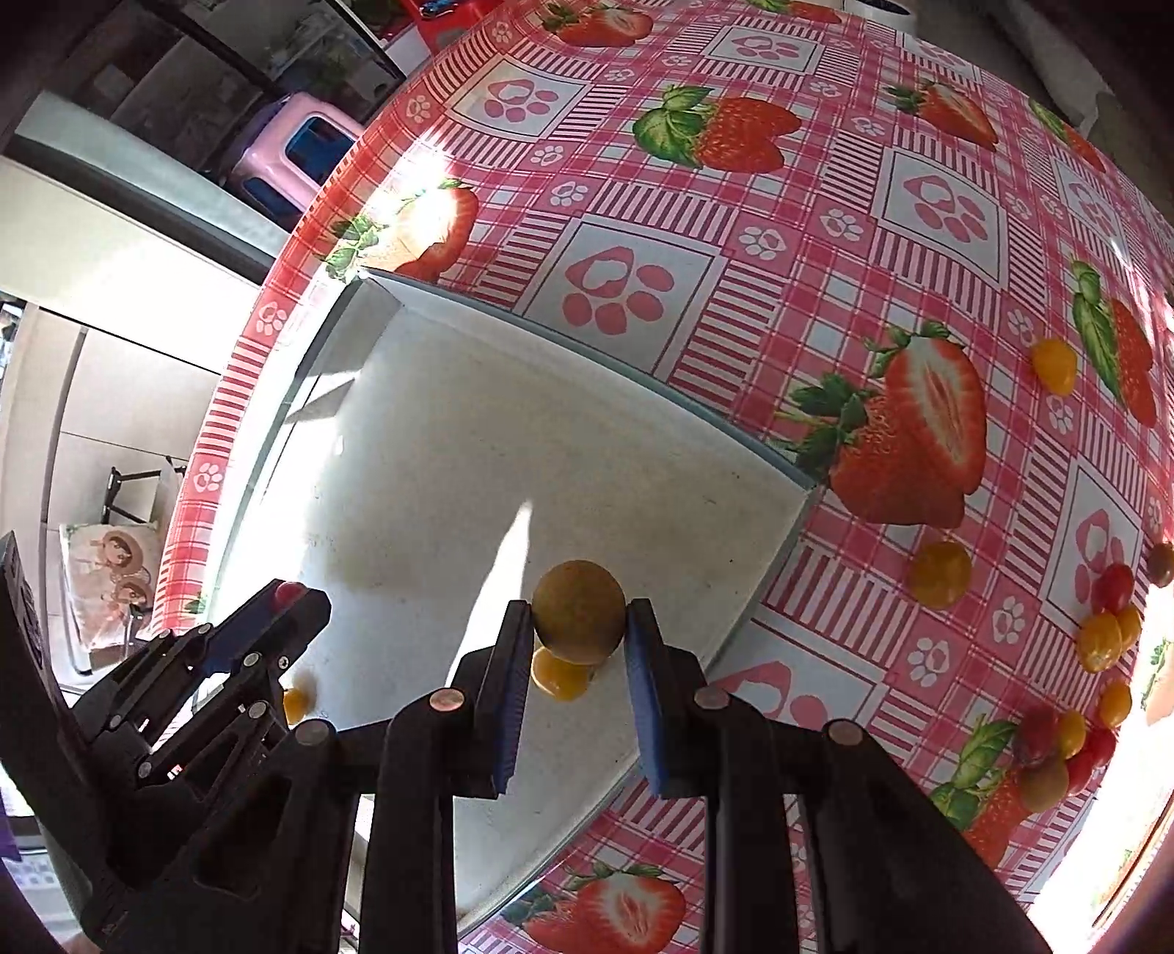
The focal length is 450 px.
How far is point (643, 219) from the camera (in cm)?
17.3
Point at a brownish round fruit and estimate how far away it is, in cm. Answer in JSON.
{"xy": [580, 610], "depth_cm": 11.1}
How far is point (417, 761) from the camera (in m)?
0.06
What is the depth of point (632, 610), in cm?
11.4
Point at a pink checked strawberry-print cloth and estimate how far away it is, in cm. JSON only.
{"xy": [723, 243], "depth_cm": 16.1}
